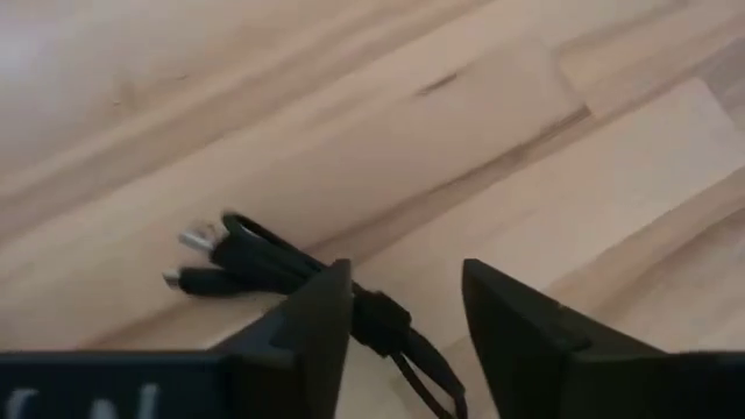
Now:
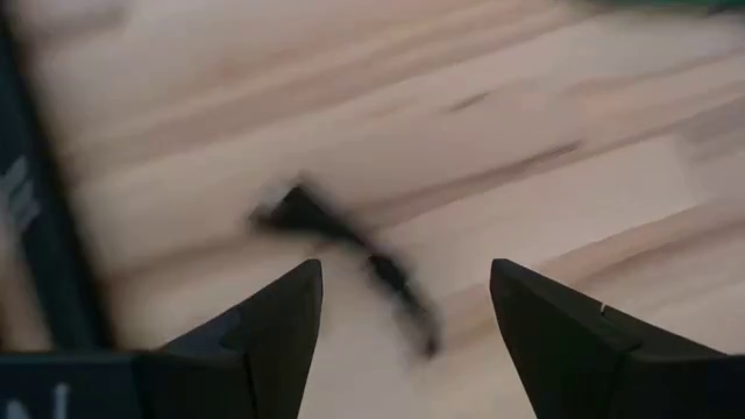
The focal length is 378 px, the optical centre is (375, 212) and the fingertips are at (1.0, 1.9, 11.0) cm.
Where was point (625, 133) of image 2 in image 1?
[630, 93]
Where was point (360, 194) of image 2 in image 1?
[314, 227]
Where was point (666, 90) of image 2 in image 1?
[664, 35]
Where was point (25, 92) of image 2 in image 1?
out of view
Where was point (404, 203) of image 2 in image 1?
[378, 226]
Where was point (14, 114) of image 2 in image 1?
out of view
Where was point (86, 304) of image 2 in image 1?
out of view
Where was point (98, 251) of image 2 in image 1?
out of view
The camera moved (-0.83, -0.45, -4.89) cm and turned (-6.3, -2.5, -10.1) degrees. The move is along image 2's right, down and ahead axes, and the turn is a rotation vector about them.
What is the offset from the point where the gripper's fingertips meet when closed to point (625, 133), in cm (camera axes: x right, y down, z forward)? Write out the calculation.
Same point in image 1: (630, 93)
Lens distortion: small
With the camera's turn undone = (630, 93) rotated by (6.3, 2.5, 10.1) degrees = (687, 93)
Parallax in x = 687 − 625 = 62 px
Pixels from centre = 687 − 375 = 312 px
Depth = (focal length × move right − pixels from centre × move ahead) ÷ parallax = (378 × (-0.83) − 312 × (-4.89)) ÷ 62 = (-313.74 − (-1525.68)) ÷ 62 = 1211.94 ÷ 62 = 19.5 cm
Right of the camera ≈ 13.1 cm
Down from the camera ≈ -4.2 cm
From the fingertips = (right, down, depth) − fingertips = (13.1, -4.2, 19.5) − (1.0, 1.9, 11.0) = (12.1, -6.1, 8.5) cm
Between the fingers? no
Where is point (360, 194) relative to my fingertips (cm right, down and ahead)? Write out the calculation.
Same point in image 1: (314, 227)
Lens distortion: small
With the camera's turn undone = (314, 227) rotated by (6.3, 2.5, 10.1) degrees = (333, 176)
Parallax in x = 333 − 360 = -27 px
Pixels from centre = 333 − 375 = -42 px
Depth = (focal length × move right − pixels from centre × move ahead) ÷ parallax = (378 × (-0.83) − (-42) × (-4.89)) ÷ (-27) = (-313.74 − 205.38) ÷ (-27) = -519.12 ÷ (-27) = 19.2 cm
Right of the camera = (x − centre x) × depth ÷ focal length = (360 − 375) × 19.2 ÷ 378 = -0.8 cm
Down from the camera = (y − centre y) × depth ÷ focal length = (194 − 212) × 19.2 ÷ 378 = -0.9 cm
From the fingertips = (right, down, depth) − fingertips = (-0.8, -0.9, 19.2) − (1.0, 1.9, 11.0) = (-1.8, -2.8, 8.2) cm
Between the fingers? no
